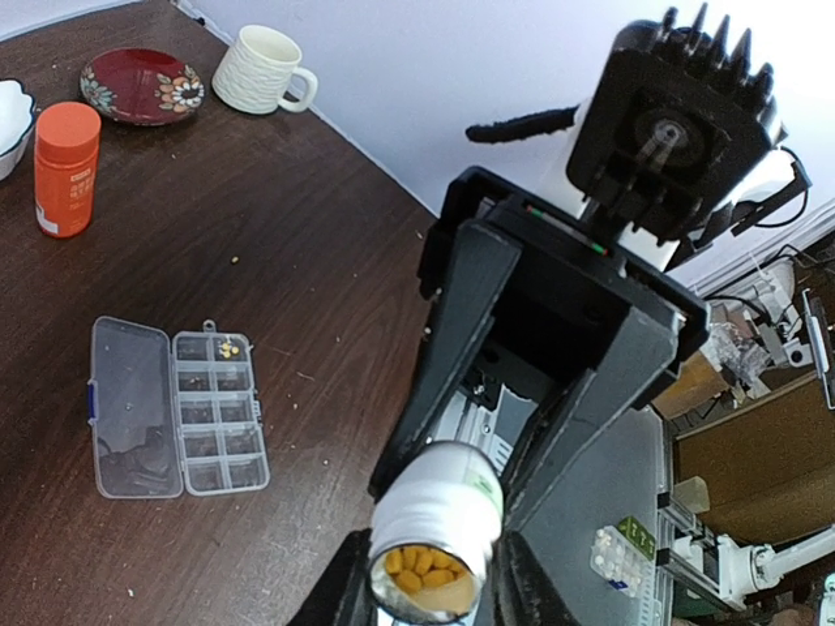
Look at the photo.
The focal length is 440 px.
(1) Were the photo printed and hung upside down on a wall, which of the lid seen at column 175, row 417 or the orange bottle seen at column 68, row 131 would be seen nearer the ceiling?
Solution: the lid
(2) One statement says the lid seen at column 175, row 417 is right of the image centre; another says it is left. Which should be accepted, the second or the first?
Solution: the second
